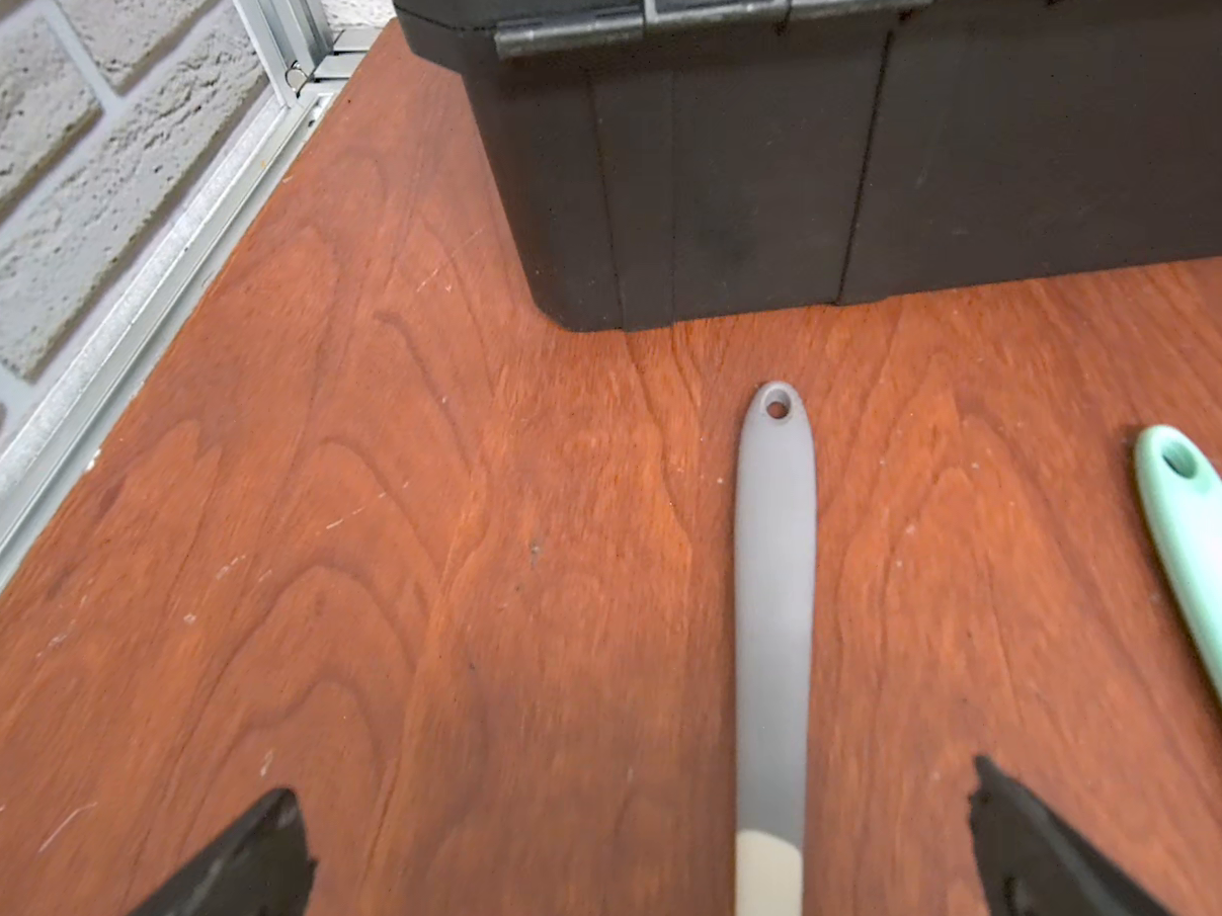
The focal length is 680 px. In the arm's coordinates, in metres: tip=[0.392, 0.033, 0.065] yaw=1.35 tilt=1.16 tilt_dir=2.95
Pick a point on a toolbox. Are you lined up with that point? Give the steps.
Toolbox: pixel (1057, 107)
Where the gripper would land if lowered vertically: (666, 875)
Error right in the picture ≈ 0.102 m
Error up in the picture ≈ 0.137 m
Picture right, in the arm's axes = (cos(yaw), sin(yaw)) = (cos(1.35), sin(1.35)) = (0.219, 0.976)
Picture up, in the arm's axes = (-sin(yaw), cos(yaw)) = (-0.976, 0.219)
Move = error right * picture right + error up * picture up = 0.102 * (0.219, 0.976) + 0.137 * (-0.976, 0.219) = (-0.111, 0.130) m
Goal = tip + move = (0.392, 0.033) + (-0.111, 0.130) = (0.281, 0.163) m
Length of the move = sqrt((-0.111)^2 + 0.130^2) = 0.171 m
Lined up (within 0.02 m)? 0.171 >= 0.02, so no
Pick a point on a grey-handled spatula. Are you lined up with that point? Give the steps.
Grey-handled spatula: pixel (776, 592)
Where the gripper would land if lowered vertically: (666, 875)
Error right in the picture ≈ 0.027 m
Error up in the picture ≈ 0.051 m
Picture right, in the arm's axes = (cos(yaw), sin(yaw)) = (cos(1.35), sin(1.35)) = (0.219, 0.976)
Picture up, in the arm's axes = (-sin(yaw), cos(yaw)) = (-0.976, 0.219)
Move = error right * picture right + error up * picture up = 0.027 * (0.219, 0.976) + 0.051 * (-0.976, 0.219) = (-0.044, 0.038) m
Goal = tip + move = (0.392, 0.033) + (-0.044, 0.038) = (0.348, 0.071) m
Length of the move = sqrt((-0.044)^2 + 0.038^2) = 0.058 m
Lined up (within 0.02 m)? 0.058 >= 0.02, so no
